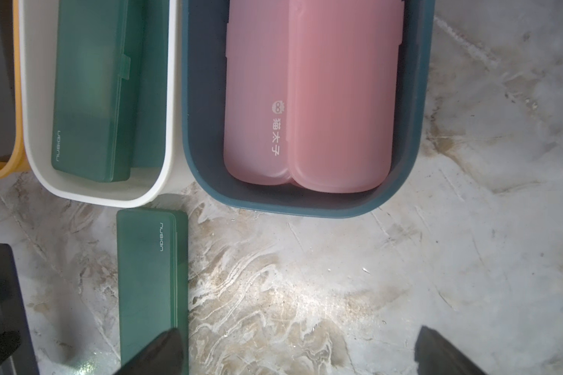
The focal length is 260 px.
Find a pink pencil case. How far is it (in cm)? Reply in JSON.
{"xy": [314, 27], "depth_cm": 16.8}
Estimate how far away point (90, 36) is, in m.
0.22
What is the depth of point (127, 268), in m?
0.27
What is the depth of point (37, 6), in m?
0.23
